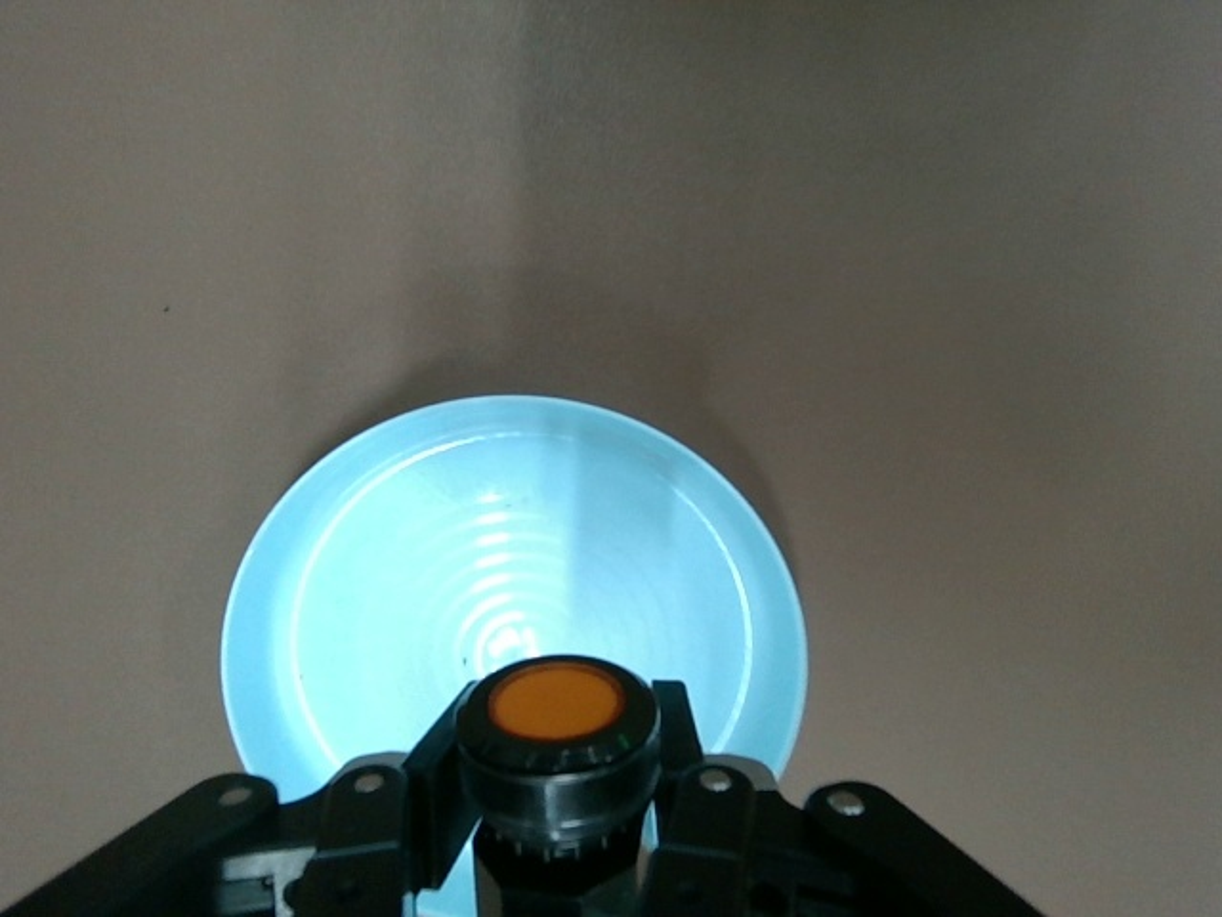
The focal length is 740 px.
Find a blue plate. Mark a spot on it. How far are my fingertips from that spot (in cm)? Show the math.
Where the fingertips would meet: pixel (570, 746), depth ≈ 16.4 cm
Blue plate: pixel (478, 535), depth ≈ 24.1 cm
Forward = object depth − fingertip depth = 24.1 − 16.4 = 7.7 cm
Right of the fingertips ≈ -3.5 cm
Down from the fingertips ≈ -4.0 cm
Total distance = √(forward² + right² + down²) = √(7.7² + (-3.5)² + (-4.0)²) = 9.4 cm
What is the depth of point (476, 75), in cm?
21.8
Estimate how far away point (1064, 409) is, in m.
0.249
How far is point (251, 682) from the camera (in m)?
0.241
